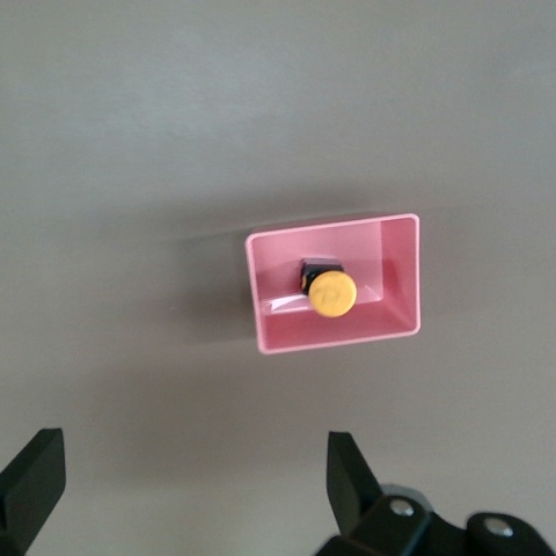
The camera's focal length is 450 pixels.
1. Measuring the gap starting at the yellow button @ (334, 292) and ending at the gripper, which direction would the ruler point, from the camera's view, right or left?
left
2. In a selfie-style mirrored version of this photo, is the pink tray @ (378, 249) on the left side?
yes
